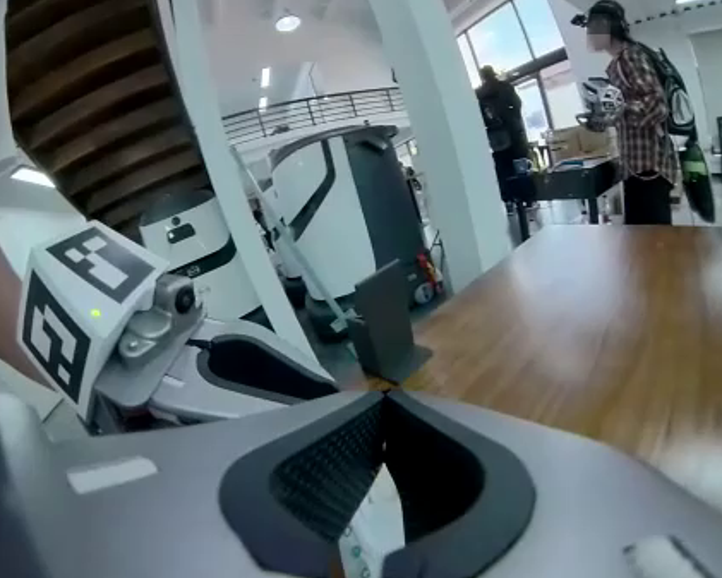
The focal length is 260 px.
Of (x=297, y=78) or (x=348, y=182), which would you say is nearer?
(x=348, y=182)

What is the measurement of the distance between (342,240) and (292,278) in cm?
101.8

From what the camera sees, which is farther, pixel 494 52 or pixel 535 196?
pixel 494 52

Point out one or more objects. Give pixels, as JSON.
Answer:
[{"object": "pack", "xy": [369, 546]}]

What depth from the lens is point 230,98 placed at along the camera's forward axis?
487.3cm

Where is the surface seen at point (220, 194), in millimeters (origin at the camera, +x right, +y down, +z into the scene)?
(-497, -319, 817)

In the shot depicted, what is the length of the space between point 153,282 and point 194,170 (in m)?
2.63

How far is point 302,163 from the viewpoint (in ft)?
3.79

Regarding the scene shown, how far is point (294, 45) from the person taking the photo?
471.0 centimetres

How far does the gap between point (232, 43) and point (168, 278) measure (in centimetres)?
746.0

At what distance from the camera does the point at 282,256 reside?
2083 mm

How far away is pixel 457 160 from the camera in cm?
89.6

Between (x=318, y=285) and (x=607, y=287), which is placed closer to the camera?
(x=607, y=287)

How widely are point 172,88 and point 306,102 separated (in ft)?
17.61

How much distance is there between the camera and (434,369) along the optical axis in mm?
360

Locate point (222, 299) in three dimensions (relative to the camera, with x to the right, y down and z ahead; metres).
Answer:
(-0.842, 0.073, 1.494)

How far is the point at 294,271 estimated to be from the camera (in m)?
2.03

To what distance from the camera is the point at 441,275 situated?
5.138 ft
